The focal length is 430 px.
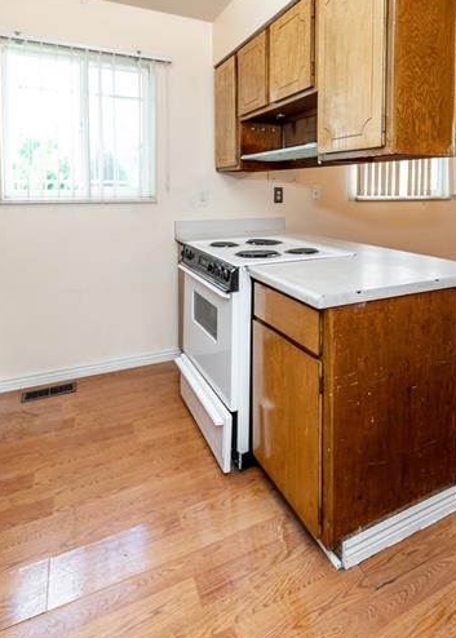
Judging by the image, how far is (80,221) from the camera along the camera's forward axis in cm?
280

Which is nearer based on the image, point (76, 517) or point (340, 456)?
point (340, 456)

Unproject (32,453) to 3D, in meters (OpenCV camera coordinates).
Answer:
(-0.91, 0.61, 2.23)

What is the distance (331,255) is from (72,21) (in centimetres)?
215

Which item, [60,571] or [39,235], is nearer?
[60,571]

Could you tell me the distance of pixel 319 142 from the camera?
1741mm

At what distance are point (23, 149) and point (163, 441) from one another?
188cm

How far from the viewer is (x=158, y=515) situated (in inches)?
71.2

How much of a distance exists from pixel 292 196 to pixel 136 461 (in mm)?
2171

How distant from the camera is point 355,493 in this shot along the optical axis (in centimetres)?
149

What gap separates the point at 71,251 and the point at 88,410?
998mm

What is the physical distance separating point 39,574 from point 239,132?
234 centimetres

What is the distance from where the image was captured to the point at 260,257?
197cm

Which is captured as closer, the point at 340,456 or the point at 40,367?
the point at 340,456

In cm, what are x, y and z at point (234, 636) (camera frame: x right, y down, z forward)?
(3, 88, 135)

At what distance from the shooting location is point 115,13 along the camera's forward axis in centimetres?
255

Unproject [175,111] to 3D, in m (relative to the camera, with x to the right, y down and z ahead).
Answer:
(-0.36, -1.44, 2.82)

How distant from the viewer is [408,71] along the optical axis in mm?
1333

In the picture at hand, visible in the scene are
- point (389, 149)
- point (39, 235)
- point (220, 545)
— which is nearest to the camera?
point (389, 149)

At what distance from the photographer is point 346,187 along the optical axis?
3.46 metres

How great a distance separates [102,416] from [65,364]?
623 mm

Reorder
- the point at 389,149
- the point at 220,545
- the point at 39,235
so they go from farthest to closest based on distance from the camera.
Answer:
the point at 39,235 > the point at 220,545 > the point at 389,149

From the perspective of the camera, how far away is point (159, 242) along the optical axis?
301 cm
